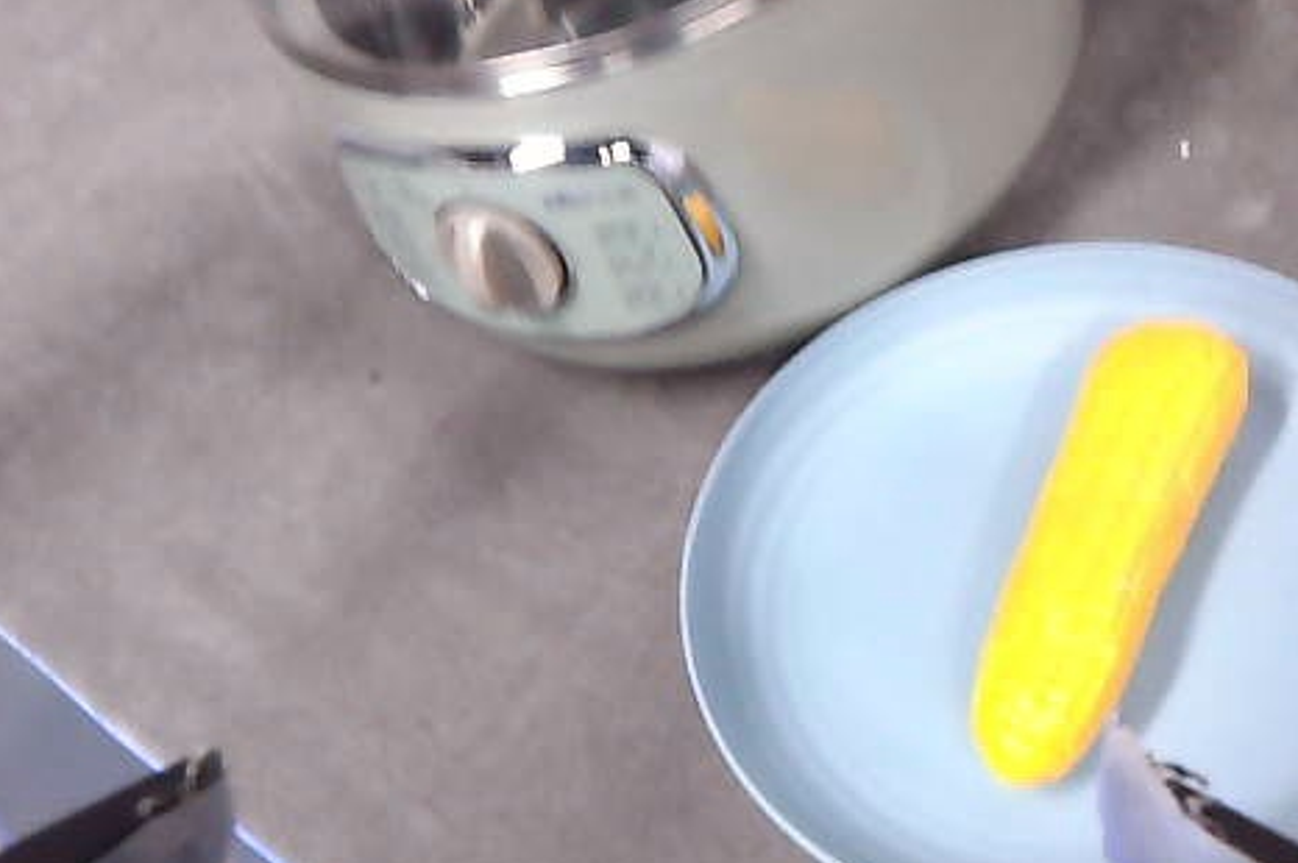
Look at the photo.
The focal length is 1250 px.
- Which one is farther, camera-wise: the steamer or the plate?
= plate
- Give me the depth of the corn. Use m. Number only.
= 0.303
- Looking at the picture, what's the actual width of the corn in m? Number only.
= 0.036
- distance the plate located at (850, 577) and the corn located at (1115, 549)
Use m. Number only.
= 0.081
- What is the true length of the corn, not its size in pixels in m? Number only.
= 0.129
